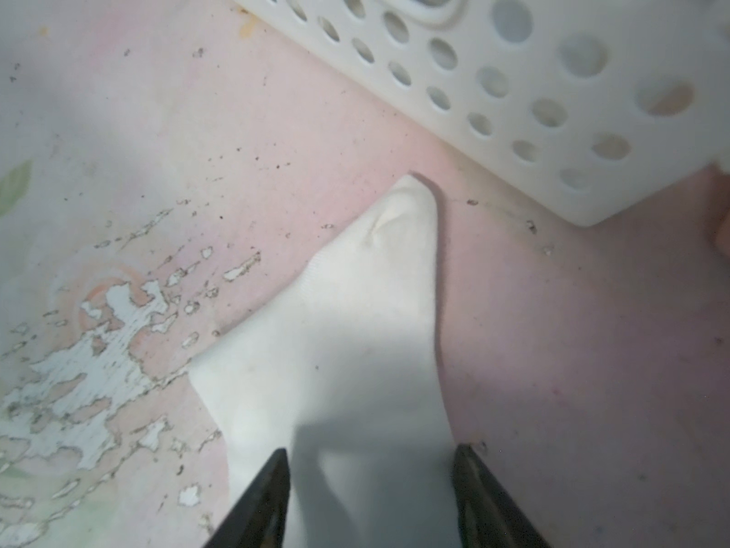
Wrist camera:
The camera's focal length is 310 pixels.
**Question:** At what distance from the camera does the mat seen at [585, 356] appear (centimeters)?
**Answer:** 9.8 centimeters.

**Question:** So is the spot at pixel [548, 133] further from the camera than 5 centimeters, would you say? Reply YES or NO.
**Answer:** YES.

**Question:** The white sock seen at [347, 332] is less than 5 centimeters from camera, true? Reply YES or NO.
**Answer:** NO.

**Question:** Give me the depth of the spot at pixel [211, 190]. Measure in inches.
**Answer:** 4.9 inches.

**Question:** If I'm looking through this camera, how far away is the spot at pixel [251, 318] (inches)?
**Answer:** 4.4 inches.

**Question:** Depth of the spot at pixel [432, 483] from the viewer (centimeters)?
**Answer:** 9.5 centimeters.

